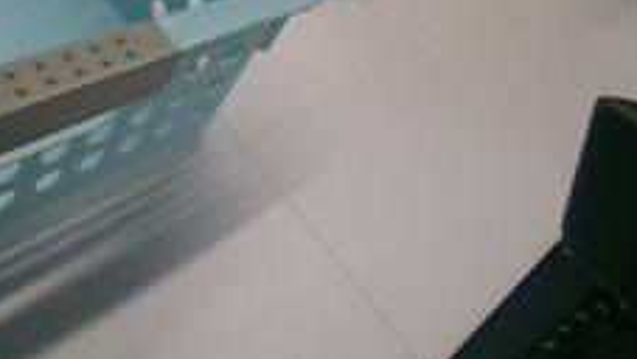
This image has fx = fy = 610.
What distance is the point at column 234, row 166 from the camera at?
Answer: 23 centimetres
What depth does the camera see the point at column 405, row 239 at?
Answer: 25 centimetres
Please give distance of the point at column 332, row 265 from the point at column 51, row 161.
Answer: 11 centimetres
